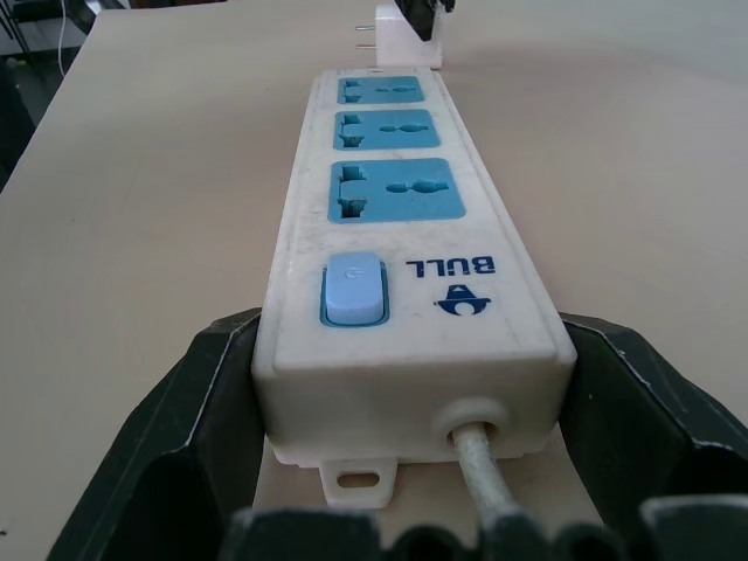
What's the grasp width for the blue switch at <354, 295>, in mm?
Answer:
11 millimeters.
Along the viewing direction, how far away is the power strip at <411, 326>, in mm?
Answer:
81 millimeters.
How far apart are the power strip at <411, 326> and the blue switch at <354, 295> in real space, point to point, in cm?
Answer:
1.2 centimeters.
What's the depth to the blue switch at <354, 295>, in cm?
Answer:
8.3 centimeters.
